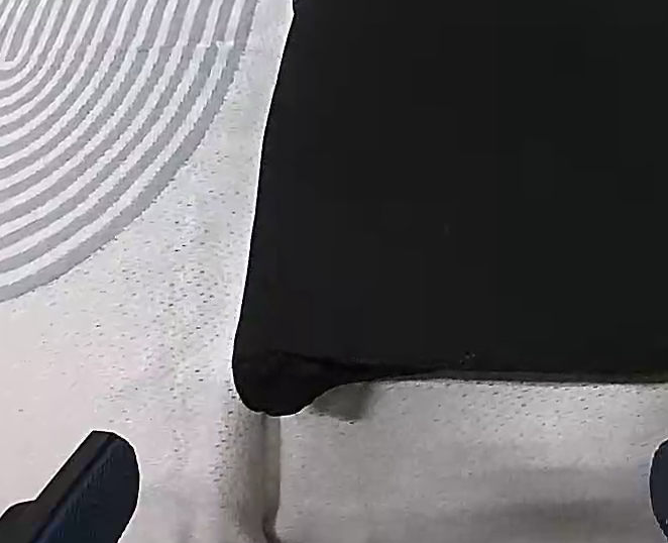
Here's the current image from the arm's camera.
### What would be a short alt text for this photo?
Black item on pale patterned fabric

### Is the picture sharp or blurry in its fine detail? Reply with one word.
Blurry

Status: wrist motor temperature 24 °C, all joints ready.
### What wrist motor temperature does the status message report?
24 °C

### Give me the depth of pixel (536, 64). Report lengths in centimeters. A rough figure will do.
22

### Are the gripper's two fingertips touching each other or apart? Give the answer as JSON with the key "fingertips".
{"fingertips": "apart"}

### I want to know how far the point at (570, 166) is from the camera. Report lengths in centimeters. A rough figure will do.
21

